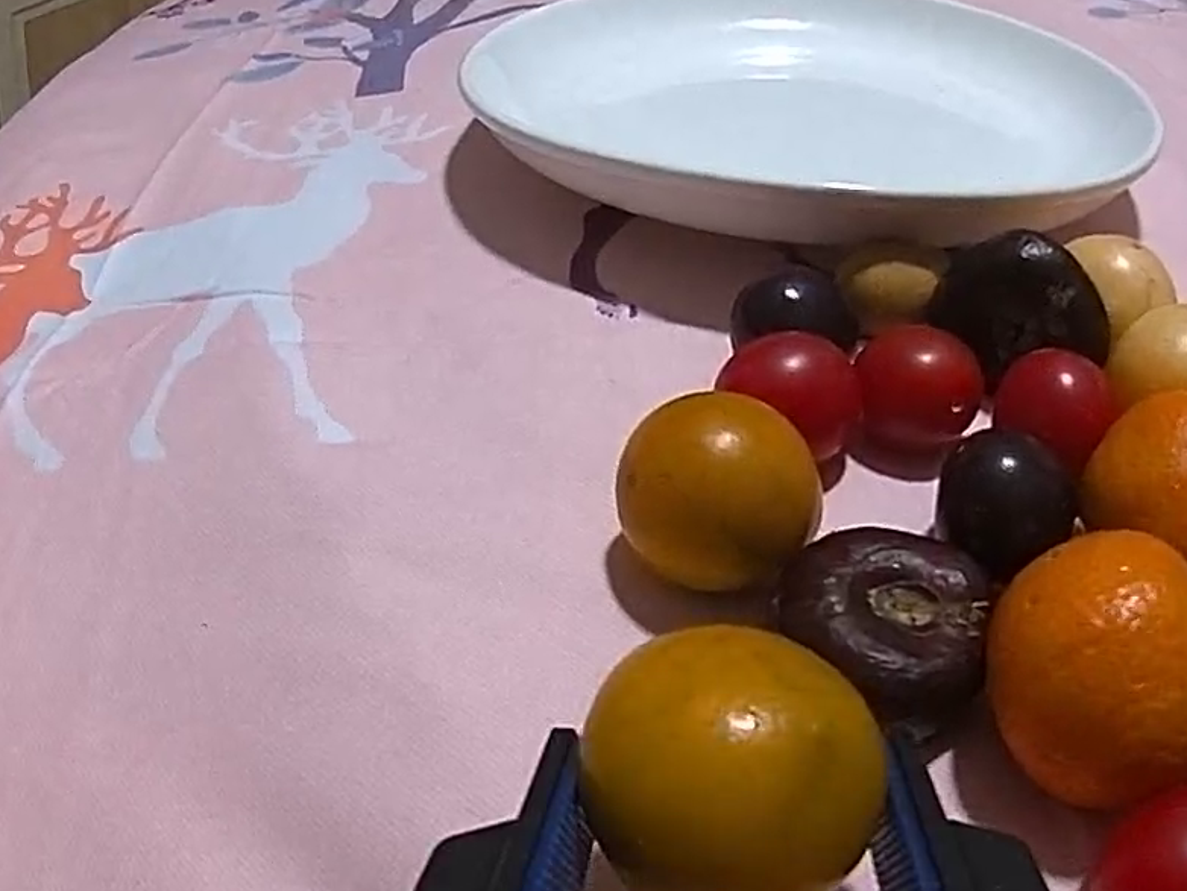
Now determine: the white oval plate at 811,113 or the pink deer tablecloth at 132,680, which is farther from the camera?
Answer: The white oval plate.
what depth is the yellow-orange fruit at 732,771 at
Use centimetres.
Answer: 9.7 cm.
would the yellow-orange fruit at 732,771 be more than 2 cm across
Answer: Yes.
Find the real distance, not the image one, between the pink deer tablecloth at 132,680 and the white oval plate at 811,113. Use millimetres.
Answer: 304 mm.
